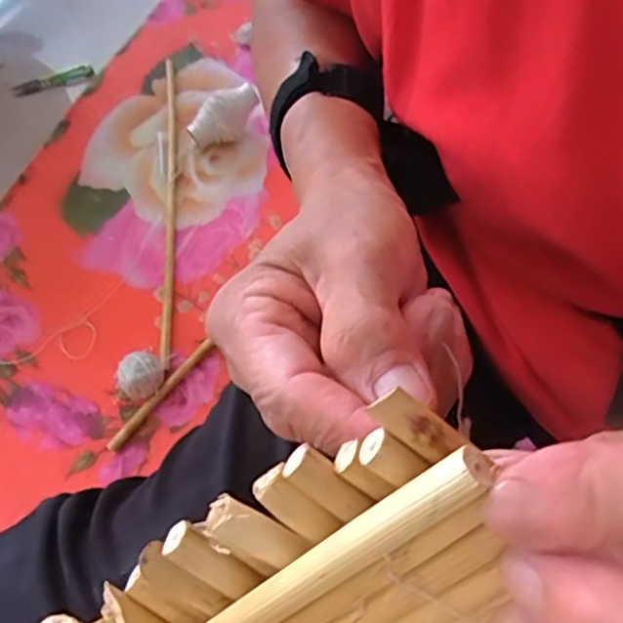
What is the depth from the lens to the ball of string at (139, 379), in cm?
68.0
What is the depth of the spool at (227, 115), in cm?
90.0
